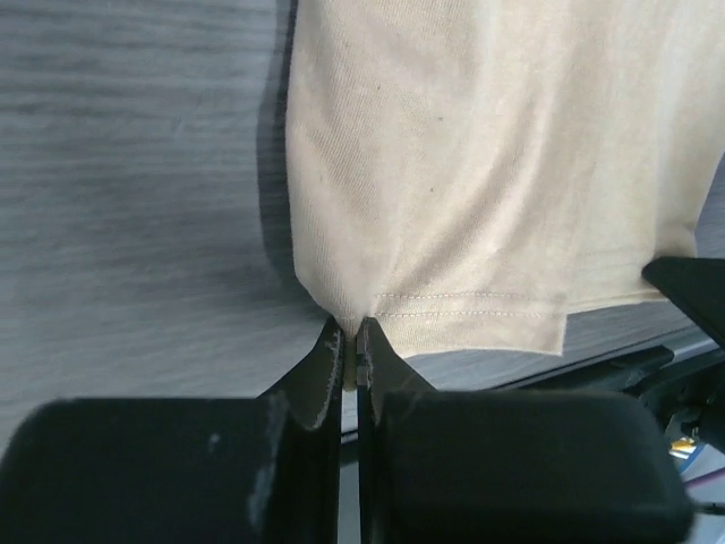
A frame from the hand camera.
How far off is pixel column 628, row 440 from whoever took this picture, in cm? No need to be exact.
3cm
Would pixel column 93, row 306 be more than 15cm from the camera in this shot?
no
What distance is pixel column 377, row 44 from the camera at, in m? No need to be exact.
0.12m
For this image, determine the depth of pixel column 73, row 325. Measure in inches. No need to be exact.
5in
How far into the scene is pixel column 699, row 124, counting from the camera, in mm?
191mm
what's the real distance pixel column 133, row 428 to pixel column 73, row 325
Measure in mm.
104mm
